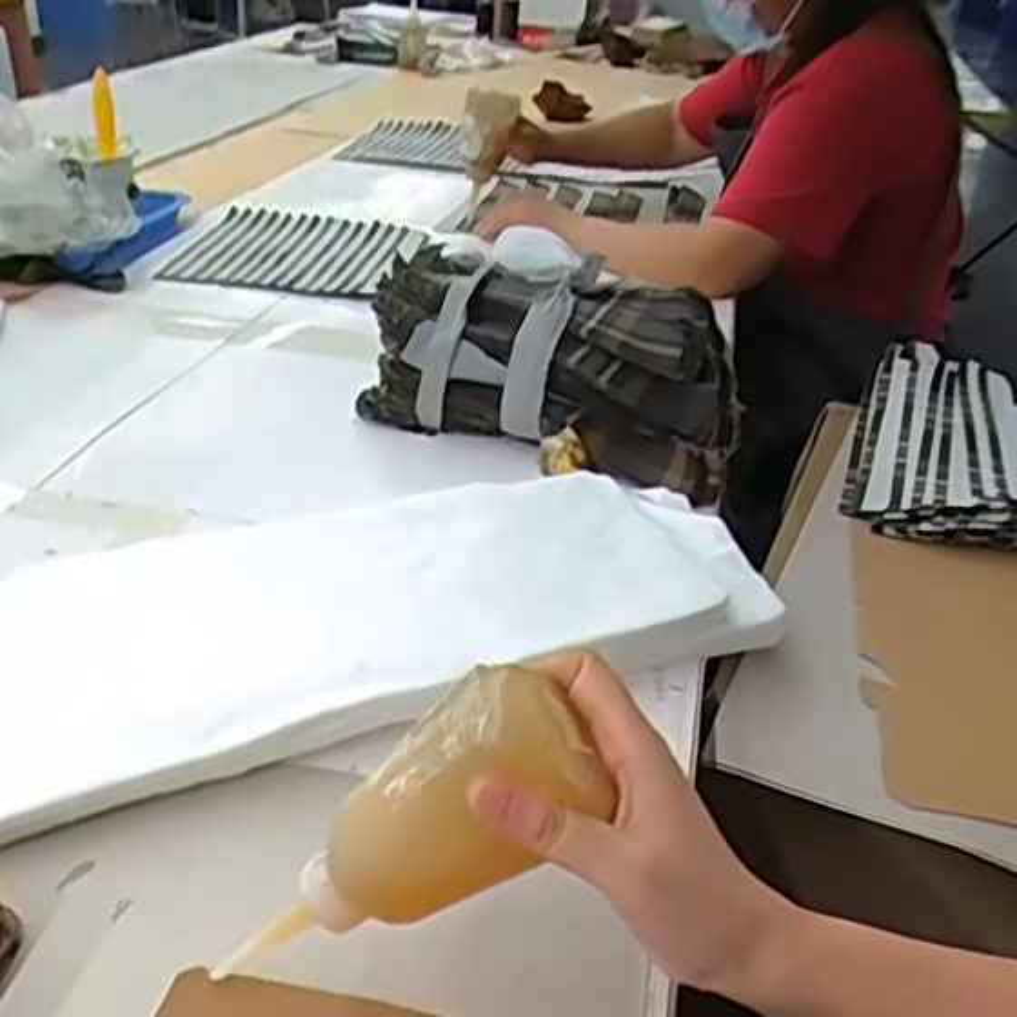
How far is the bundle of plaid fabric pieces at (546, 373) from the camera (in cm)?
83.6
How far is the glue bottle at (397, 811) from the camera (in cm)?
39.4
